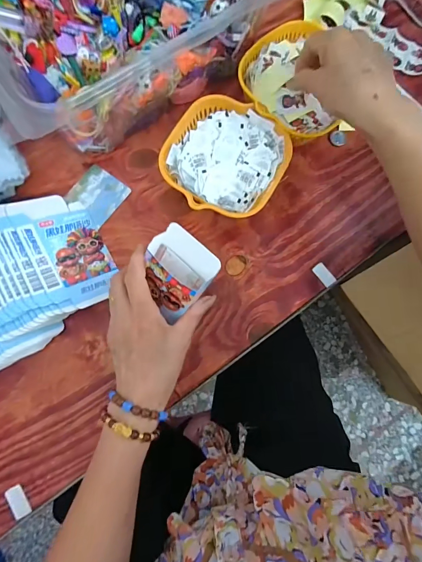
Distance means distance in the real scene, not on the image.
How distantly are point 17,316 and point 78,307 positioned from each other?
61mm

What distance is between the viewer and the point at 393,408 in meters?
0.99

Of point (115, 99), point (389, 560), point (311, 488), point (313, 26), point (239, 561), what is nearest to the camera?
point (389, 560)

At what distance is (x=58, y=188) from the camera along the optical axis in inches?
17.00

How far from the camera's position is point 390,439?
97.5 cm

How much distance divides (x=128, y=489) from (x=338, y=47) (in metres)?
0.45

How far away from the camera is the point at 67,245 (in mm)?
379

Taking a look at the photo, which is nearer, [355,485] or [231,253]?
[355,485]

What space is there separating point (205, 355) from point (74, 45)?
0.41 m

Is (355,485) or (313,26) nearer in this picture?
(355,485)

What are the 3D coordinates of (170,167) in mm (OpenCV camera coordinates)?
(-48, -139, 376)

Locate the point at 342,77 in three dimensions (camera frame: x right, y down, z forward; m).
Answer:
(0.123, -0.190, 0.281)

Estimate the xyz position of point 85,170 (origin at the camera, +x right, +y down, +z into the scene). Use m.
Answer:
(-0.169, -0.150, 0.421)

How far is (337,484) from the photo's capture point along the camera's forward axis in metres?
0.28

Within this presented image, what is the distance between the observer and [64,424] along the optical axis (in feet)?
1.21

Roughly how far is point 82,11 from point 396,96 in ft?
1.24

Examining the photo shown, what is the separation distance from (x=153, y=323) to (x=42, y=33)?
0.35 meters

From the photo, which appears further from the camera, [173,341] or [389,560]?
[173,341]

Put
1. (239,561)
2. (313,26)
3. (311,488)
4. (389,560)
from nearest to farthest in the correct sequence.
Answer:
1. (389,560)
2. (239,561)
3. (311,488)
4. (313,26)

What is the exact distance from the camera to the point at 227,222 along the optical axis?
0.41 meters

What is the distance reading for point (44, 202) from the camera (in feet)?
1.27

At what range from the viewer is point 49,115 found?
30.7 centimetres

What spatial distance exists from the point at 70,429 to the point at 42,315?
0.441 feet
